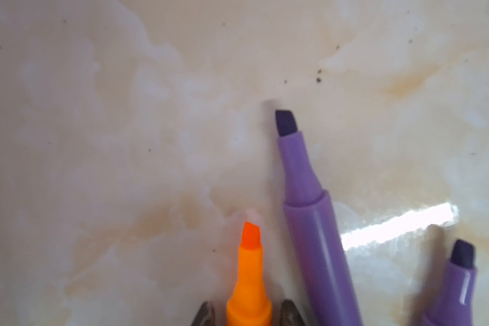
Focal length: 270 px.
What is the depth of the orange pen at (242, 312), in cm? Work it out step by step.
Real size ≈ 1.4 cm
Edges: (226, 312), (271, 312)
Size in pixels = 271 − 226 = 45 px
Depth = focal length × real size ÷ size in pixels = 270 × 1.4 ÷ 45 = 8.4 cm
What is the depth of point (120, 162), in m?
0.086
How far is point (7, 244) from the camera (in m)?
0.091
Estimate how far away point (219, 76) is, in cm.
8.1
